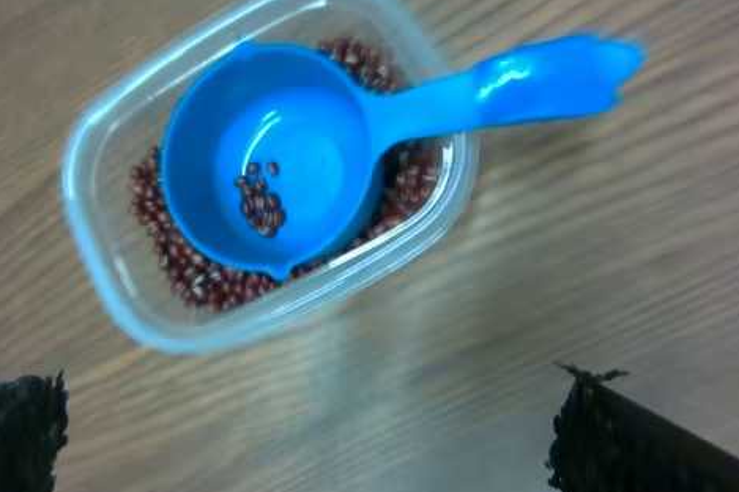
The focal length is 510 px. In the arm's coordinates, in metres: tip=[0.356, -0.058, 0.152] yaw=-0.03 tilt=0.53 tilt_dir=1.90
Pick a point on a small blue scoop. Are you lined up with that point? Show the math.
Small blue scoop: at (274, 108)
Where the gripper would land: (384, 307)
Gap right in the image ≈ -0.047 m
Gap up in the image ≈ 0.093 m
Image right, in the arm's axes = (cos(yaw), sin(yaw)) = (cos(-0.03), sin(-0.03)) = (1.000, -0.030)
Image up, in the arm's axes = (-sin(yaw), cos(yaw)) = (0.030, 1.000)
Move = gap right × image right + gap up × image up = -0.047 × (1.000, -0.030) + 0.093 × (0.030, 1.000) = (-0.044, 0.094) m
Goal = tip + move = (0.356, -0.058) + (-0.044, 0.094) = (0.312, 0.036) m
Length of the move = √((-0.044)² + 0.094²) = 0.104 m
Lined up (within 0.02 m)? 0.104 ≥ 0.02, so no
